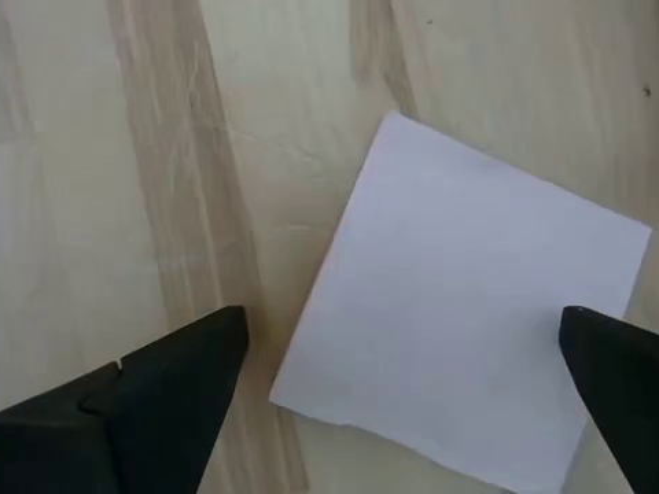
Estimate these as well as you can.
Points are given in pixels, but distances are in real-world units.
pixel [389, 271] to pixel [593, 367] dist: 0.046 m.
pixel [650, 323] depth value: 0.101 m.
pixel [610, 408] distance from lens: 0.083 m.
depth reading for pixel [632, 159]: 0.099 m.
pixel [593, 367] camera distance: 0.087 m.
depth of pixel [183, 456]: 0.079 m.
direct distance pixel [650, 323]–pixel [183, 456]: 0.106 m.
